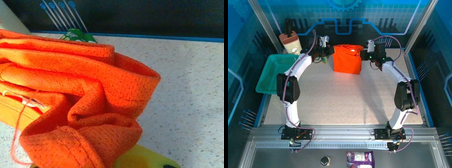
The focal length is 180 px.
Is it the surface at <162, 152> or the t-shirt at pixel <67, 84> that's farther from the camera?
the surface at <162, 152>
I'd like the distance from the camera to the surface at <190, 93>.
31.7 centimetres
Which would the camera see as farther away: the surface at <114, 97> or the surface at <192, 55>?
the surface at <192, 55>
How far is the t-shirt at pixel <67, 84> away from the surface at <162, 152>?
24.5 centimetres
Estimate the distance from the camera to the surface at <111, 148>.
6.2 centimetres
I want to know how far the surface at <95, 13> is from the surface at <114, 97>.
39.7 centimetres
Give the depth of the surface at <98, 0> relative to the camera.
39.8 centimetres
